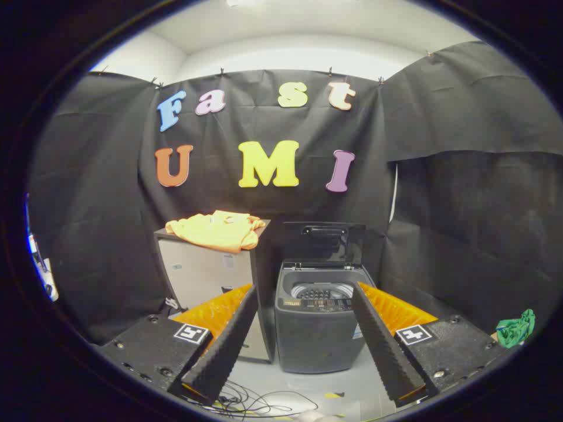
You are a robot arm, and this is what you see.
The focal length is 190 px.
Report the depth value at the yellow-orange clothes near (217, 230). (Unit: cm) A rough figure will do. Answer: I'd estimate 61 centimetres.
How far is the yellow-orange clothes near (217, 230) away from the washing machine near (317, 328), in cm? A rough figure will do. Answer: I get 54 centimetres.
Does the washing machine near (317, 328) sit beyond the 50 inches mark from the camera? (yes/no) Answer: No
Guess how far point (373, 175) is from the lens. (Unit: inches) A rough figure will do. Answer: Point (373, 175) sits about 41 inches away.
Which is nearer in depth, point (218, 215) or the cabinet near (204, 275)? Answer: The cabinet near (204, 275) is closest.
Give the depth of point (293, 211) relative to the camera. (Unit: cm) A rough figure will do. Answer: I'd estimate 116 centimetres.
